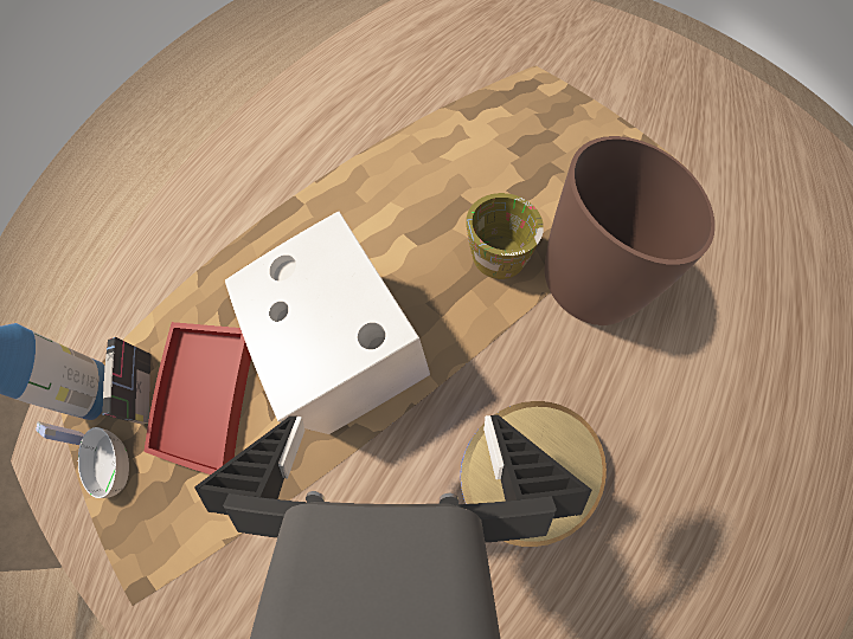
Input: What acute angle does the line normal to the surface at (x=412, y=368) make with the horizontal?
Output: 0 degrees
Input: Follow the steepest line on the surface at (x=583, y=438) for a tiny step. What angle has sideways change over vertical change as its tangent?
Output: 89 degrees
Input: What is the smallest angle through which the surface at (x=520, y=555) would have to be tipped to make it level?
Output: 0 degrees
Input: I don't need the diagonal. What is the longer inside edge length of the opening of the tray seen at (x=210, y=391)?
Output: 4.0 inches
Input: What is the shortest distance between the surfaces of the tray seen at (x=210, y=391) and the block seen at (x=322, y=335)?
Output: 0.8 inches
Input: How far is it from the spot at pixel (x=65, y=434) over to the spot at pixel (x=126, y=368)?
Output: 4.2 inches
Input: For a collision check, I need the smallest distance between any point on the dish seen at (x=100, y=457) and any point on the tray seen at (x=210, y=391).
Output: 1.3 inches
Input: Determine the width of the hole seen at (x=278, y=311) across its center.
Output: 0.5 inches
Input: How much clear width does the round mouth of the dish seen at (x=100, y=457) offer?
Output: 2.4 inches
